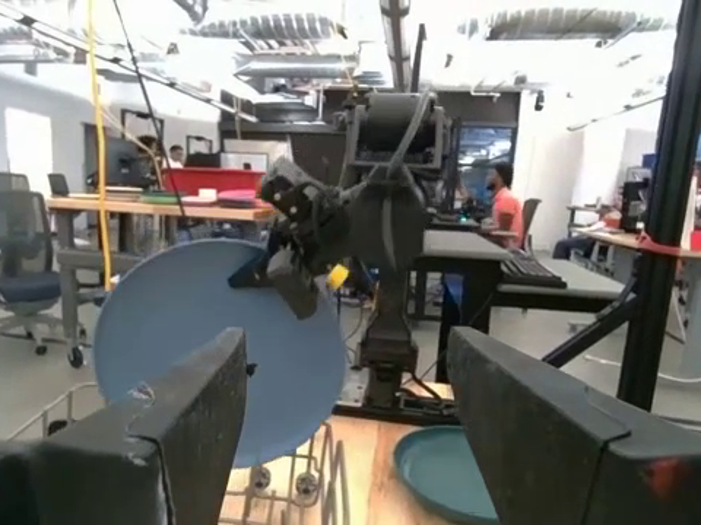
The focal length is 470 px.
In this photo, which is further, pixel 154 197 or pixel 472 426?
pixel 154 197

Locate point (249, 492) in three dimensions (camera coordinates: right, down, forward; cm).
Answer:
(-12.0, 27.0, 54.3)

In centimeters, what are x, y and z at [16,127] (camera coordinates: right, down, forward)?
(-371.1, -150.5, 494.6)

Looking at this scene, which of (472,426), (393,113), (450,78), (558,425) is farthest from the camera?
(450,78)

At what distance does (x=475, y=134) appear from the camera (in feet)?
16.978

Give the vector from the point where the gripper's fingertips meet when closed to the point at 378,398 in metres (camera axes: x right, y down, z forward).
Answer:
(0.043, 0.200, 0.658)

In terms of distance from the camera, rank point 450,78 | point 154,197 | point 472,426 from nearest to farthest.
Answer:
point 472,426
point 154,197
point 450,78

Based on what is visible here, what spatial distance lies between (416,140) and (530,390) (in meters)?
0.356

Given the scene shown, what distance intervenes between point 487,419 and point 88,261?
2.944m

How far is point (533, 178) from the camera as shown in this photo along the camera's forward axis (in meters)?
5.191

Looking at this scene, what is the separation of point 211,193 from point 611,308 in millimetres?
2114

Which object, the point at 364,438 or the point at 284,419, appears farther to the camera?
the point at 364,438

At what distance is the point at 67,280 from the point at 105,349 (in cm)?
262.8

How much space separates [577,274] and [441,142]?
1154 mm

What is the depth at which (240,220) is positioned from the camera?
2.491m

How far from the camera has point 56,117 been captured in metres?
5.163

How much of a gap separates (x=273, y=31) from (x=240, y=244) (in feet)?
14.421

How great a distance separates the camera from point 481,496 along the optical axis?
1.874 ft

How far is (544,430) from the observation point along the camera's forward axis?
0.075m

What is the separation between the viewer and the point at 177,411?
6.4cm

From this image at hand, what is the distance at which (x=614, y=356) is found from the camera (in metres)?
3.427

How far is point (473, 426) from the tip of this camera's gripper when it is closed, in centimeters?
3.0

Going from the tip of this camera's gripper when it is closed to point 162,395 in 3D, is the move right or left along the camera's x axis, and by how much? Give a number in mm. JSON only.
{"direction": "left", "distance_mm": 30}

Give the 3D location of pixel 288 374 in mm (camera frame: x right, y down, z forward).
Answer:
(-68, 120, 504)

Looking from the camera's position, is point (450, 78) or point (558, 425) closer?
point (558, 425)

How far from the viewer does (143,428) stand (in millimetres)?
59

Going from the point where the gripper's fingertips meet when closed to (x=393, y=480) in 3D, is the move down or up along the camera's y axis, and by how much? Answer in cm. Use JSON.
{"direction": "down", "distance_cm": 25.8}
